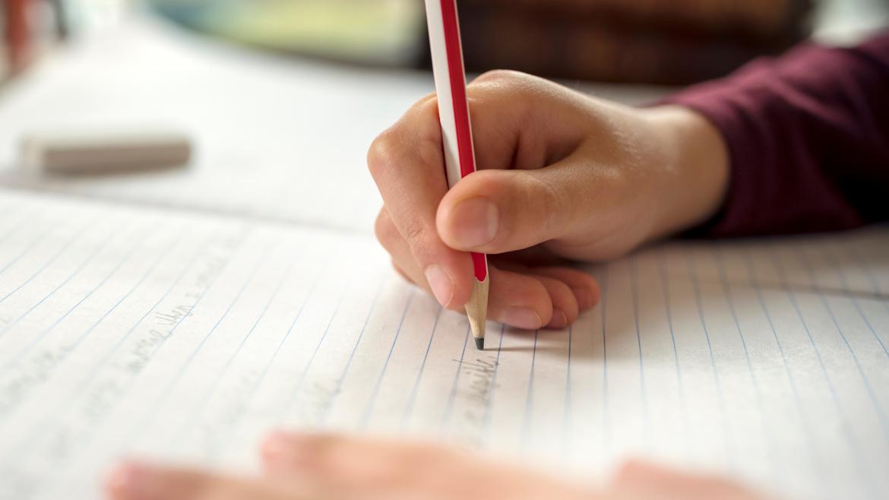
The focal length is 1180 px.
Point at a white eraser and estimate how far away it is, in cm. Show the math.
Position in the image: (105, 150)
Opposite edges: (21, 153), (190, 147)
Apparent size = sqrt((190 - 21)**2 + (153 - 147)**2) = 169 px
Real size ~ 5.0 cm
Depth = focal length * real size / apparent size = 1180 * 5.0 / 169 = 34.9 cm
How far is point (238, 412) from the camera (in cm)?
22.0
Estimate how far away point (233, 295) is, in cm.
26.5
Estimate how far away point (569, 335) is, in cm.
25.9
